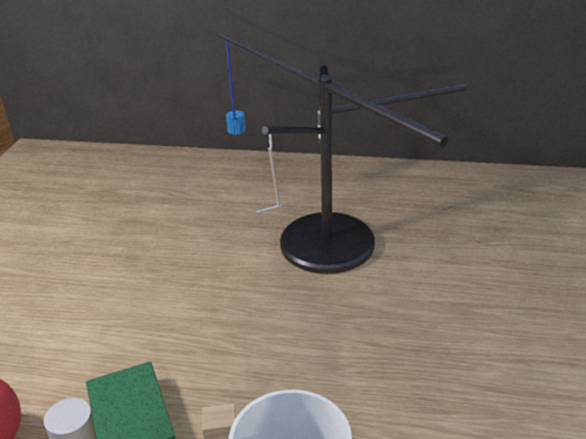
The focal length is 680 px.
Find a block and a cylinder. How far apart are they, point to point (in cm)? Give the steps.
Block: pixel (218, 421), depth ≈ 62.6 cm
Cylinder: pixel (70, 420), depth ≈ 62.9 cm
Offset across the image ≈ 13.7 cm
Depth offset = 62.9 - 62.6 = 0.3 cm
Straight-line distance = sqrt(offset across the image^2 + depth offset^2) = sqrt(13.7^2 + 0.3^2) = 13.7 cm
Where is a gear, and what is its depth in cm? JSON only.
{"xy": [236, 123], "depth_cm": 82.8}
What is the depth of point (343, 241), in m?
0.866
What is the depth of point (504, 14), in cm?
91.3
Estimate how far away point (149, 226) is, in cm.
93.6
